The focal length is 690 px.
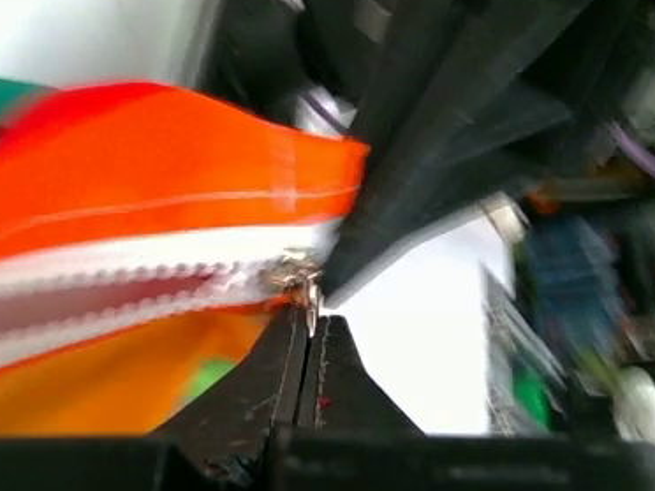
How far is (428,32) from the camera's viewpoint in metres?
0.14

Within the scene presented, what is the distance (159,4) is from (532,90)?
1.065ft

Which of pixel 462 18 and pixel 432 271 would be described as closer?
pixel 462 18

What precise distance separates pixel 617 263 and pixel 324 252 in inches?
166.89

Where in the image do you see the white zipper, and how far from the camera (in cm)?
(43, 284), 12.2 cm

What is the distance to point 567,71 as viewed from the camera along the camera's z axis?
0.17 metres

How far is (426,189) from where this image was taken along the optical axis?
0.16 m

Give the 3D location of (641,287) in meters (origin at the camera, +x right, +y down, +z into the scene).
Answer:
(1.811, 0.243, 3.937)

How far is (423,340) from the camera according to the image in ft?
2.17

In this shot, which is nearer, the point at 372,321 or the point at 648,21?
the point at 648,21

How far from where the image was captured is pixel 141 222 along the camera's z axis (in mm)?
126

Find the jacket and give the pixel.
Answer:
(95, 171)

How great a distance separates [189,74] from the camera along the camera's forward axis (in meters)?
0.44

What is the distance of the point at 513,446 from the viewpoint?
0.112 feet

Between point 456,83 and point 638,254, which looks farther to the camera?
point 638,254

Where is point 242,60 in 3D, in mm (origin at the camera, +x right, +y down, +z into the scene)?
(-56, -123, 460)

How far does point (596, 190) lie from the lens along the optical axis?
426.8 centimetres

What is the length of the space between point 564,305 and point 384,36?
13.536 feet
